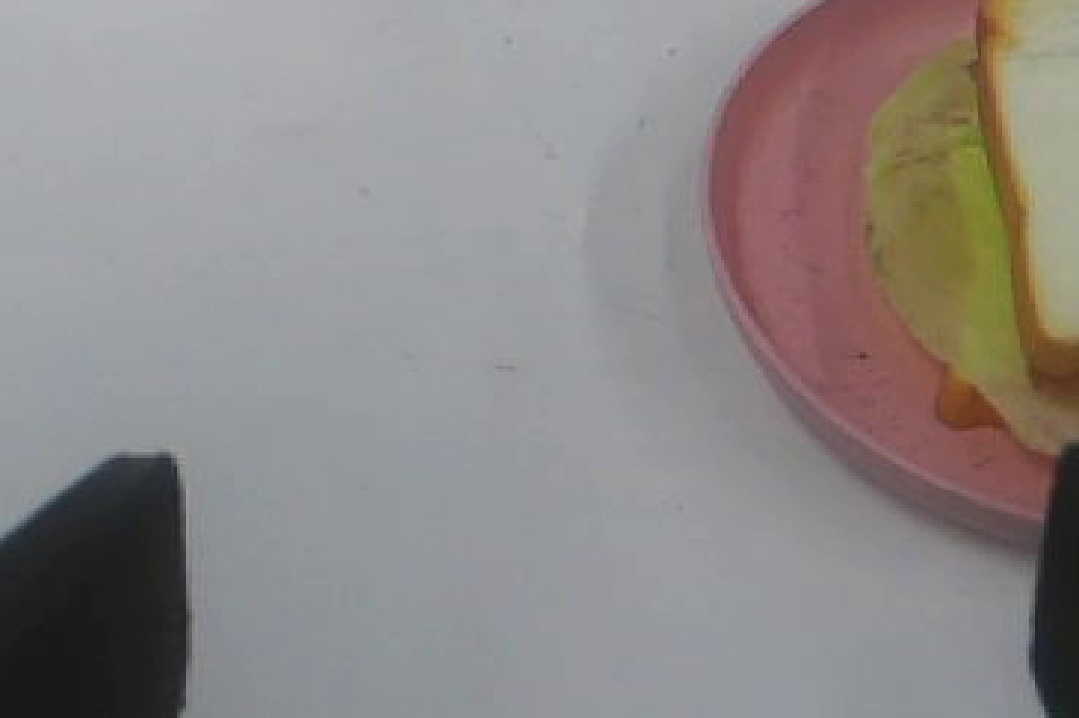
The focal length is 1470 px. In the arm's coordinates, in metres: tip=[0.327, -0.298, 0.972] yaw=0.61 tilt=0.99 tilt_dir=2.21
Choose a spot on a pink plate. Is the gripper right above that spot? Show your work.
Pink plate: pixel (784, 214)
Going straight down, the gripper lands: below the picture
Gap right in the picture ≈ 0.051 m
Gap up in the picture ≈ 0.204 m
Picture right, in the arm's axes = (cos(yaw), sin(yaw)) = (cos(0.61), sin(0.61)) = (0.820, 0.573)
Picture up, in the arm's axes = (-sin(yaw), cos(yaw)) = (-0.573, 0.820)
Move = gap right × picture right + gap up × picture up = 0.051 × (0.820, 0.573) + 0.204 × (-0.573, 0.820) = (-0.075, 0.197) m
Goal = tip + move = (0.327, -0.298) + (-0.075, 0.197) = (0.252, -0.101) m
Length of the move = √((-0.075)² + 0.197²) = 0.211 m
Lined up (within 0.02 m)? 0.211 ≥ 0.02, so no
